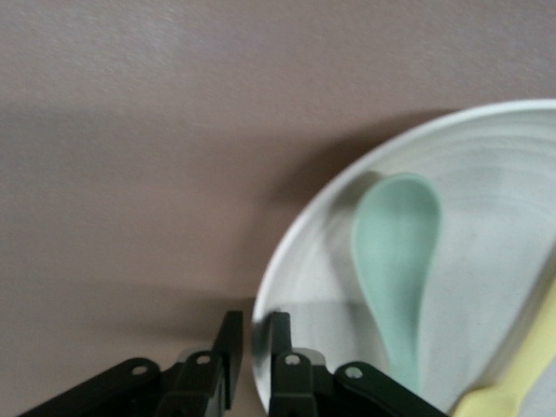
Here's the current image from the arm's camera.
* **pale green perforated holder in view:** NO
* **true distance the spot at x=301, y=276 to the spot at x=120, y=340 (cm):** 9.7
* **plate in view:** YES
